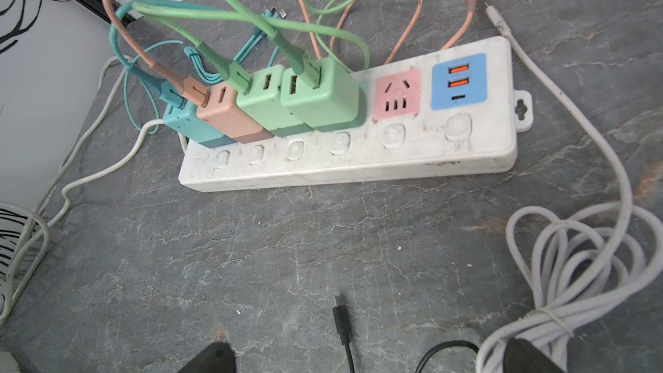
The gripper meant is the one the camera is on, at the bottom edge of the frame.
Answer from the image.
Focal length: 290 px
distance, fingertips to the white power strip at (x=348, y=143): 13.9 cm.
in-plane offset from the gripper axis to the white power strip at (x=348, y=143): 1.6 cm to the left; 2.3 cm up.
